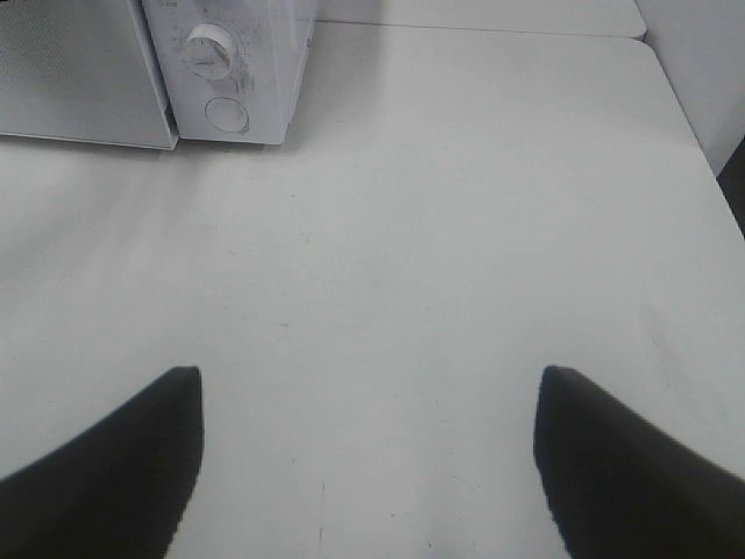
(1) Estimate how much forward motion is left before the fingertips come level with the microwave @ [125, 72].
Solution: 39.6 cm
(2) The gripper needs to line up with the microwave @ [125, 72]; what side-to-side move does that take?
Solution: left: 19.1 cm
